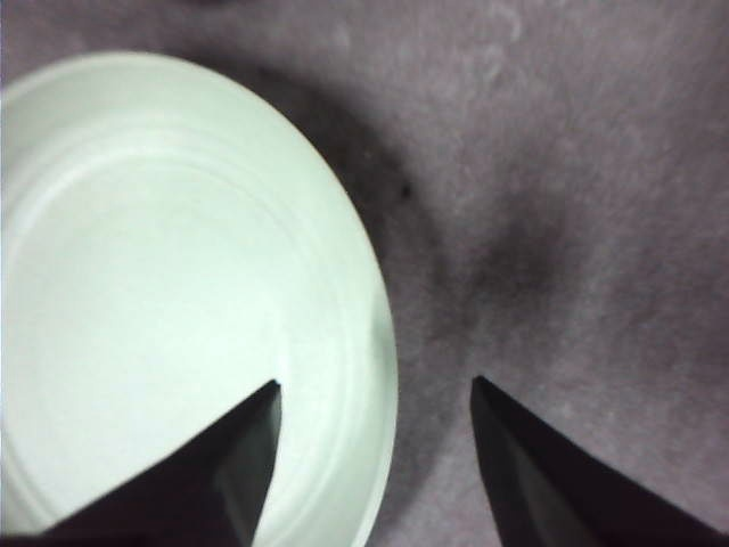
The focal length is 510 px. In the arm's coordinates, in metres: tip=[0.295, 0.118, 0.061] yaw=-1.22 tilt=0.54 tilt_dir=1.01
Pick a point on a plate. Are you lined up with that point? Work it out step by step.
Plate: at (190, 262)
Where the gripper would land: (398, 383)
Error right in the picture ≈ -0.081 m
Error up in the picture ≈ 0.035 m
Picture right, in the arm's axes = (cos(yaw), sin(yaw)) = (cos(-1.22), sin(-1.22)) = (0.344, -0.939)
Picture up, in the arm's axes = (-sin(yaw), cos(yaw)) = (0.939, 0.344)
Move = error right × picture right + error up × picture up = -0.081 × (0.344, -0.939) + 0.035 × (0.939, 0.344) = (0.005, 0.088) m
Goal = tip + move = (0.295, 0.118) + (0.005, 0.088) = (0.300, 0.206) m
Length of the move = √(0.005² + 0.088²) = 0.088 m
Lined up (within 0.02 m)? 0.088 ≥ 0.02, so no
